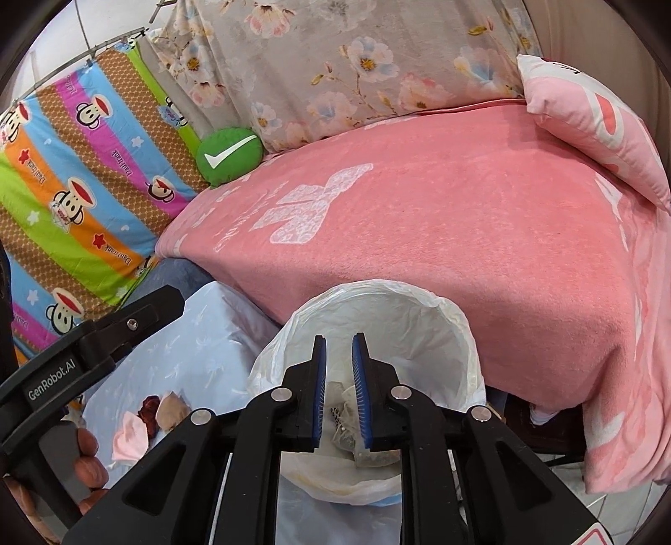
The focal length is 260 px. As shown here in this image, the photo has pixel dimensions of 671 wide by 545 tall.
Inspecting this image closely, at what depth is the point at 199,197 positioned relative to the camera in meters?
1.118

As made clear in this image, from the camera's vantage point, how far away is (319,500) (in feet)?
0.604

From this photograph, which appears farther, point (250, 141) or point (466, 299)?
point (250, 141)

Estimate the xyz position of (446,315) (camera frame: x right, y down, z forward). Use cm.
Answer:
(11.2, 3.4, 25.1)

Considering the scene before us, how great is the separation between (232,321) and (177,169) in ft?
3.388

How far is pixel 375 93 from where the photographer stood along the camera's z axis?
0.698 metres

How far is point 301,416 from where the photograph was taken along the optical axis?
73mm

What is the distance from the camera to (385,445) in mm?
67

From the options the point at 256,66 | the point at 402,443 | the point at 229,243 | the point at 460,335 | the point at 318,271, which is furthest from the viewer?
the point at 256,66

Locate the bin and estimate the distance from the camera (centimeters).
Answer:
(461, 336), 22.6 centimeters

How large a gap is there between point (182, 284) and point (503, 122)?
3.484ft

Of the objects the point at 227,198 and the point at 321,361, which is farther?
the point at 227,198

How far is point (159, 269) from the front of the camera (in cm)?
92.8

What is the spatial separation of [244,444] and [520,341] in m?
0.292

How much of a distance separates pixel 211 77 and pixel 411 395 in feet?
4.463

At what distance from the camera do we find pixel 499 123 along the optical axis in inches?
17.16

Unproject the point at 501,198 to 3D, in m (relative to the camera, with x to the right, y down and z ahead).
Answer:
(0.224, -0.114, 0.292)

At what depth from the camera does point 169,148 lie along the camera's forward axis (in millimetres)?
948
